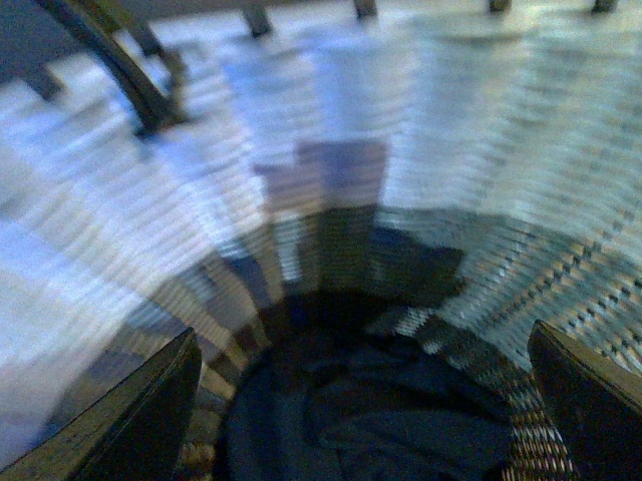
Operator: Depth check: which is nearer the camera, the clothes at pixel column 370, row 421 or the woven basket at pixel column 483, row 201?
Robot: The woven basket, I think.
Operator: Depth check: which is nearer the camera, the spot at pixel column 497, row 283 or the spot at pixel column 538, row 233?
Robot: The spot at pixel column 538, row 233, I think.
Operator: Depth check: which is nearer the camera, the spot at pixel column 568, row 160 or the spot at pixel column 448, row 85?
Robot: The spot at pixel column 448, row 85, I think.
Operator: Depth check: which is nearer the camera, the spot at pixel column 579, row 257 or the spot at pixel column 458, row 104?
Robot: The spot at pixel column 458, row 104, I think.
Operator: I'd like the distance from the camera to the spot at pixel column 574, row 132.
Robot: Its depth is about 0.203 m.
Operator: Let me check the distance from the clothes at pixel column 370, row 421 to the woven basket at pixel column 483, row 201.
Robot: roughly 0.202 m
